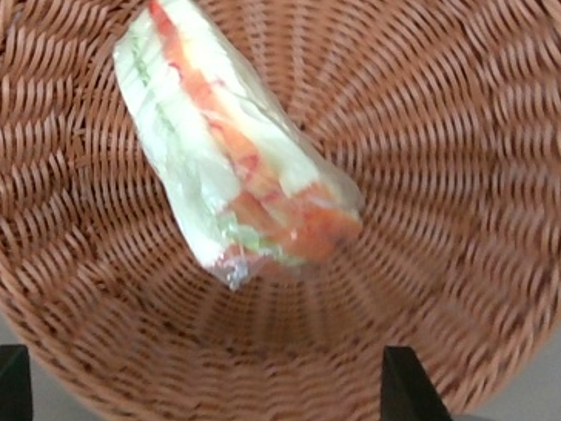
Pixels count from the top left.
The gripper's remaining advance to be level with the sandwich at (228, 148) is 4.9 cm.
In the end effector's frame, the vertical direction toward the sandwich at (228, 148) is up.
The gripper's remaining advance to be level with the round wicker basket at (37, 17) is 12.5 cm.
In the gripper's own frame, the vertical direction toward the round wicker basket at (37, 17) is up.
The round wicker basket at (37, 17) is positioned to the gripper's left.
